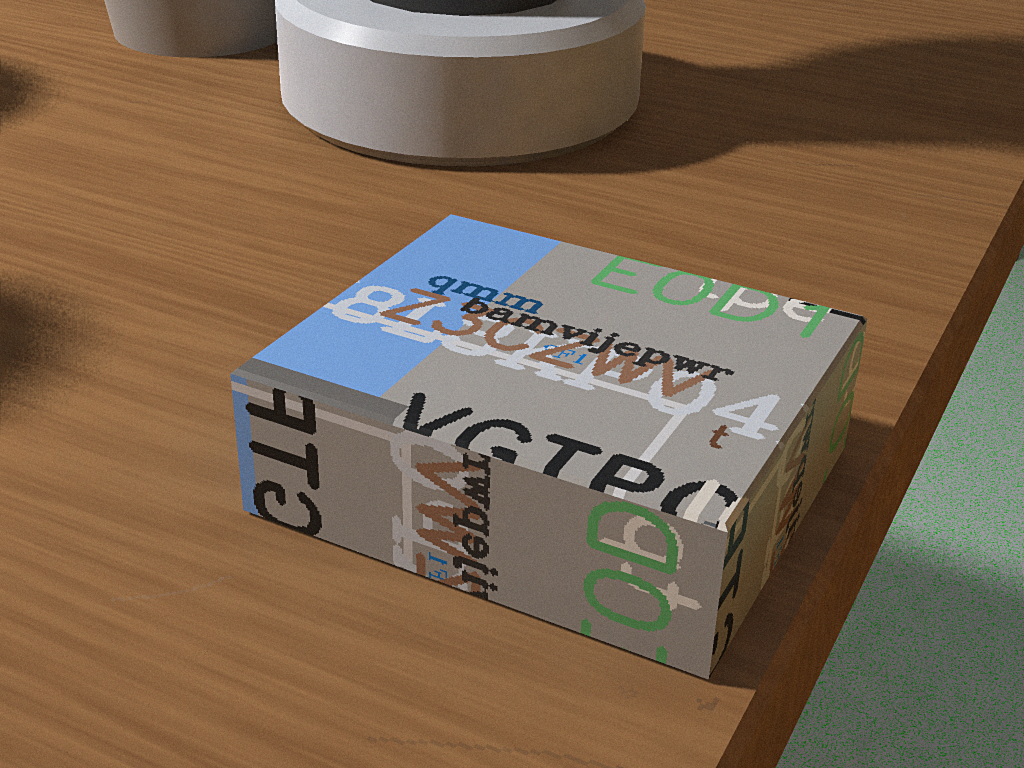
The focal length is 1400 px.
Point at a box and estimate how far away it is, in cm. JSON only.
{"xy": [555, 431], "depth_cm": 21.1}
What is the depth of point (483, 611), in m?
0.22
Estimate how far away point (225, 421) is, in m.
0.26
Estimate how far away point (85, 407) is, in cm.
26.7
